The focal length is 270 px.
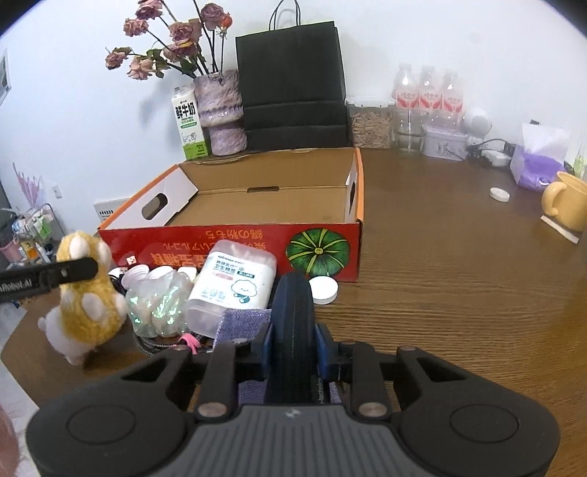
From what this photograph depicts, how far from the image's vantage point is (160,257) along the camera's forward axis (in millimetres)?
298

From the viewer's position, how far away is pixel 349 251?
24.4cm

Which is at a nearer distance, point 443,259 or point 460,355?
point 460,355

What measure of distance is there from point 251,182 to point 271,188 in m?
0.04

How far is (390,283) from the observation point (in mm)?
264

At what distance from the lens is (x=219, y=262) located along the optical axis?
23.2cm

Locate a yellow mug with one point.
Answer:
(567,202)

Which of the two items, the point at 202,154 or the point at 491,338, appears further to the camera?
the point at 202,154

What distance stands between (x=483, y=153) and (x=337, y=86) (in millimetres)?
396

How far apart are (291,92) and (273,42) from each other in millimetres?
140

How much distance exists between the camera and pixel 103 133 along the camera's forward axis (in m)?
0.84

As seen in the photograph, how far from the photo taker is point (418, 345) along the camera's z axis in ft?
0.67

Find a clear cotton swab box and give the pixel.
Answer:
[235, 283]

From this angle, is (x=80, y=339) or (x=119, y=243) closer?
(x=80, y=339)

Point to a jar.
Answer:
(371, 123)

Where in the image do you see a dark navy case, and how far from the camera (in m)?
[294, 327], 0.122 m

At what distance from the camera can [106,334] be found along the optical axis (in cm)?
19.0

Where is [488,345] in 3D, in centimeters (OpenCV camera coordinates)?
(17.1, 7.0, 18.9)

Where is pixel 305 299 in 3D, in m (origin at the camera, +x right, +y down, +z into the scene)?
(0.006, 0.018, 0.138)

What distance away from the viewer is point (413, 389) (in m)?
0.07

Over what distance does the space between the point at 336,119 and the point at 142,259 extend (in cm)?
51.3

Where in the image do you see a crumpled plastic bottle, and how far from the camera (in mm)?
(158, 305), 210 mm
